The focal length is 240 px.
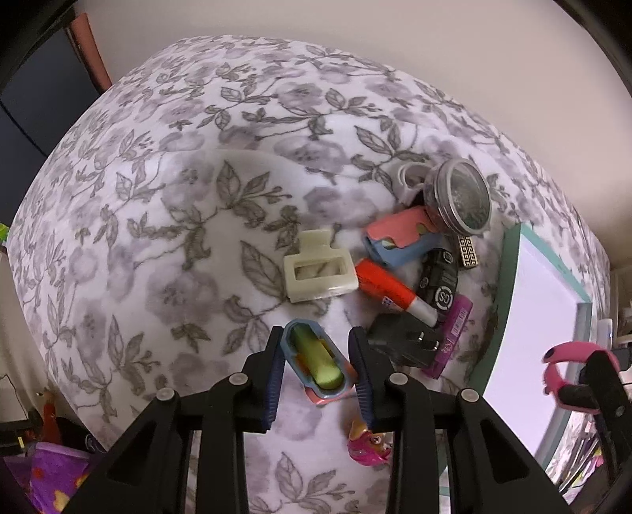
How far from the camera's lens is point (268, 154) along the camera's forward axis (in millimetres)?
223

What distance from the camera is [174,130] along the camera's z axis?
239 mm

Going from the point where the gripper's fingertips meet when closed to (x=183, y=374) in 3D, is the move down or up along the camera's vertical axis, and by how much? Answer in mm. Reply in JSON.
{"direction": "down", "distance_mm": 52}

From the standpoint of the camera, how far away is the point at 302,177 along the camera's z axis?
21.8cm

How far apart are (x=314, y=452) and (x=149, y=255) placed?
0.234 m

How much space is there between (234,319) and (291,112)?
0.245m

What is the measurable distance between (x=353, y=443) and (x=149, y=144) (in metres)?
0.394

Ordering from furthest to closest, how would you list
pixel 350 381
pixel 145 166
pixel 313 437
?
pixel 145 166 > pixel 313 437 > pixel 350 381

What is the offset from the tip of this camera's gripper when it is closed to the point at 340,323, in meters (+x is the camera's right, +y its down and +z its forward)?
(0.021, 0.007, 0.062)

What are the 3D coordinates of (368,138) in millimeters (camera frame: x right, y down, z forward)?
(62, -152, 244)

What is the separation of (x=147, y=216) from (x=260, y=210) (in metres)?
0.126

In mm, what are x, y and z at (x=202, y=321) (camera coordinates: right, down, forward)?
(-94, 41, 185)

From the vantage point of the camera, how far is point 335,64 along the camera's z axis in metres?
0.291

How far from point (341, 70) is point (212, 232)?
12.81 inches

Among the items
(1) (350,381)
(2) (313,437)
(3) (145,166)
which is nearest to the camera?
(1) (350,381)

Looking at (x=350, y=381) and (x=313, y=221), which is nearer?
(x=350, y=381)

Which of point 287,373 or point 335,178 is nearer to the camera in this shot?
point 287,373

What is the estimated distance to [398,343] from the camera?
0.464 feet

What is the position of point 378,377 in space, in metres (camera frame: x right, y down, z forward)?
(0.024, 0.039, 0.082)

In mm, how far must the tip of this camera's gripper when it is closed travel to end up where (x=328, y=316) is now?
64

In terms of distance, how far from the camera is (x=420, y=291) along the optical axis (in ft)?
0.635

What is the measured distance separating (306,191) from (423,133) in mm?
175

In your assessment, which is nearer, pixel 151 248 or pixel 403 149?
pixel 151 248

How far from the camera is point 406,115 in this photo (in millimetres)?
263

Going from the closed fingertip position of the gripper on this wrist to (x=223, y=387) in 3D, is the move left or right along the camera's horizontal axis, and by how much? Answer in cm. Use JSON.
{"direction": "left", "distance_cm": 3.1}

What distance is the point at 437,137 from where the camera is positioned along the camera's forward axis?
0.249m

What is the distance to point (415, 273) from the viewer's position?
206 millimetres
